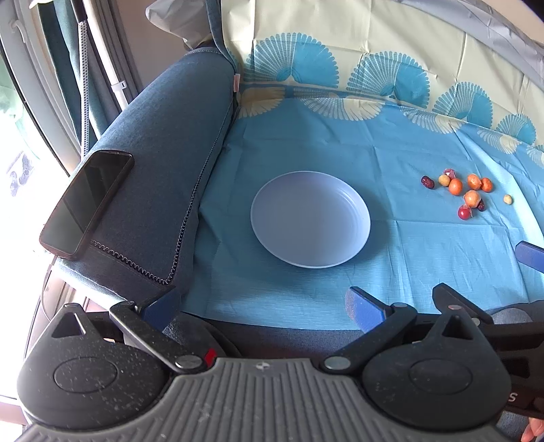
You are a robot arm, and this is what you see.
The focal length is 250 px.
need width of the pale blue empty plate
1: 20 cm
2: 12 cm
1
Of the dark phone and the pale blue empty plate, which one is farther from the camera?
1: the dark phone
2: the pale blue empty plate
2
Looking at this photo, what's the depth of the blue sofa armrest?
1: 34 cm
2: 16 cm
1
